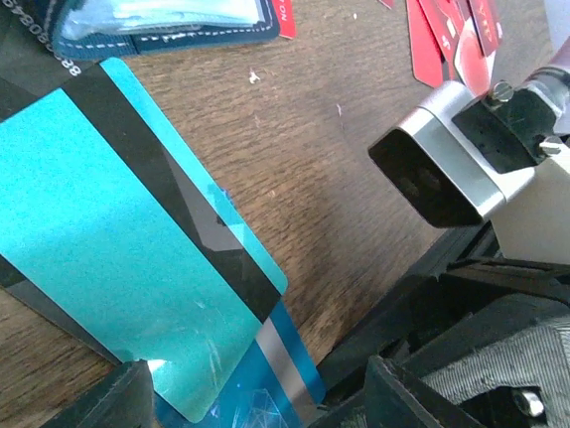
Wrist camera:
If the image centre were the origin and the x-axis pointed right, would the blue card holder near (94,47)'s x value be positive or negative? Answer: Negative
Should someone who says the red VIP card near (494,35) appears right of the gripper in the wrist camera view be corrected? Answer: No
